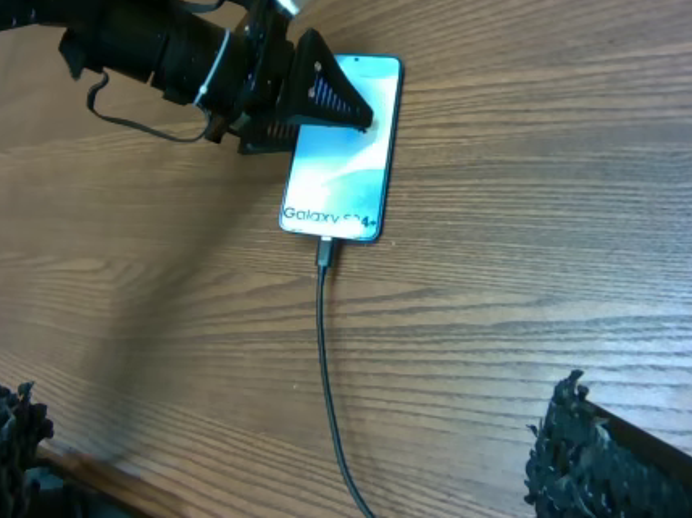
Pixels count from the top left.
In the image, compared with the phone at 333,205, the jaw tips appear lower.
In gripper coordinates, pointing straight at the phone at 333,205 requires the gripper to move down.
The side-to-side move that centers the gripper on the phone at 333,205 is 3.0 centimeters right.
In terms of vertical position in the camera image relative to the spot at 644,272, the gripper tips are further down.
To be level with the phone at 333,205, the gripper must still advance 29.8 centimeters.
